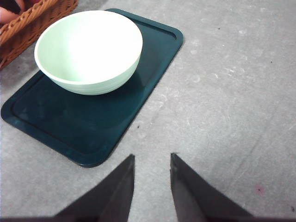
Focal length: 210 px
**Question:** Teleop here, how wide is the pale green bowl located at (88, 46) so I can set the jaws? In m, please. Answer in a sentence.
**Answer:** To fit around the pale green bowl located at (88, 46), the fingers should spread 0.126 m.

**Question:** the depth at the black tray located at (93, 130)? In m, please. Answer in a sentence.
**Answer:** Seen from the camera, the black tray located at (93, 130) lies at a depth of 0.267 m.

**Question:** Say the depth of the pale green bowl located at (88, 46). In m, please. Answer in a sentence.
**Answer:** The z-distance from the camera to the pale green bowl located at (88, 46) is 0.313 m.

